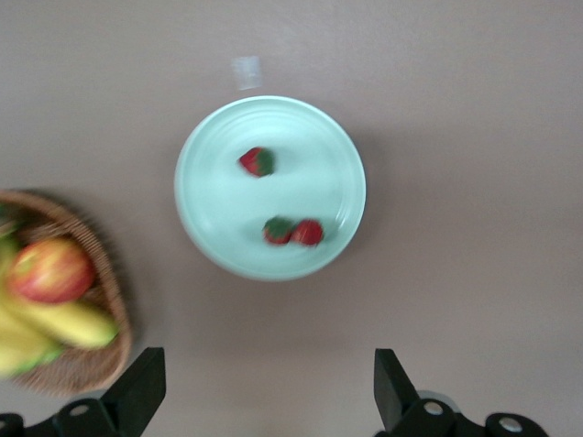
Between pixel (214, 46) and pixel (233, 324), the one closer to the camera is pixel (214, 46).
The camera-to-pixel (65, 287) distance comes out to 38.4 centimetres.
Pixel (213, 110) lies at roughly 37.0 centimetres from the camera.
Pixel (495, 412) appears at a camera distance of 49.1 centimetres.
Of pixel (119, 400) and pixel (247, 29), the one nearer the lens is pixel (119, 400).
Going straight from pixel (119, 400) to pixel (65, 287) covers 33.1 centimetres.
